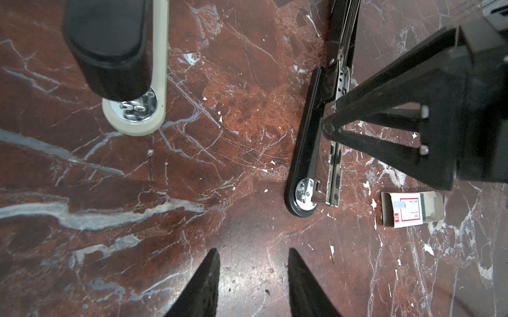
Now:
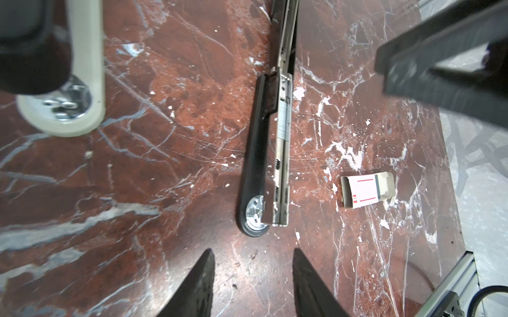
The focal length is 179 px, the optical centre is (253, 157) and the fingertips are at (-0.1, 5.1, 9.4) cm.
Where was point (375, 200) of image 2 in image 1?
[419, 221]
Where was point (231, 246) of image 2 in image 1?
[266, 251]
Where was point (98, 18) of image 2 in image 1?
[166, 31]
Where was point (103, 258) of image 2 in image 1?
[156, 247]
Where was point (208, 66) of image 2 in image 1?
[255, 74]
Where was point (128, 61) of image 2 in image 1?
[186, 69]
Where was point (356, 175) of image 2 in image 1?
[398, 192]
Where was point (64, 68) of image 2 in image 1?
[148, 78]
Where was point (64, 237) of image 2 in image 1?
[128, 224]
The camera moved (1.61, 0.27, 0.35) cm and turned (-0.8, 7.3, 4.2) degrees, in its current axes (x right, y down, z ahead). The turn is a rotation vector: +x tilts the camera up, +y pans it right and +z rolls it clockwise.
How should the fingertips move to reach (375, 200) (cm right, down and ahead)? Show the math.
Match in image 1: (419, 221)
Lens distortion: small
Without the rotation = (419, 221) rotated by (0.8, -7.3, -4.2) degrees = (384, 202)
Disparity in x = 384 - 375 = 9 px, too small to triangulate
Estimated depth: about 26.2 cm
Right of the camera: about 18.0 cm
Down from the camera: about 5.8 cm
Offset = (right, down, depth) - fingertips = (18.0, 5.8, 26.2) - (-0.1, 5.1, 9.4) = (18.1, 0.7, 16.8) cm
Is that point where the fingertips would close? no
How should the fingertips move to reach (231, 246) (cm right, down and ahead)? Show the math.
Match in image 1: (266, 251)
Lens distortion: small
Without the rotation = (266, 251) rotated by (0.8, -7.3, -4.2) degrees = (250, 247)
Disparity in x = 250 - 231 = 19 px
Pixels from centre = 250 - 253 = -3 px
Depth = (focal length * move right - pixels from centre * move ahead) / disparity = (179 * 1.61 - (-3) * 0.35) / 19 = (288.19 - (-1.05)) / 19 = 289.24 / 19 = 15.2 cm
Right of the camera: about -1.9 cm
Down from the camera: about 7.0 cm
Offset = (right, down, depth) - fingertips = (-1.9, 7.0, 15.2) - (-0.1, 5.1, 9.4) = (-1.8, 1.9, 5.8) cm
Is that point where the fingertips would close? no
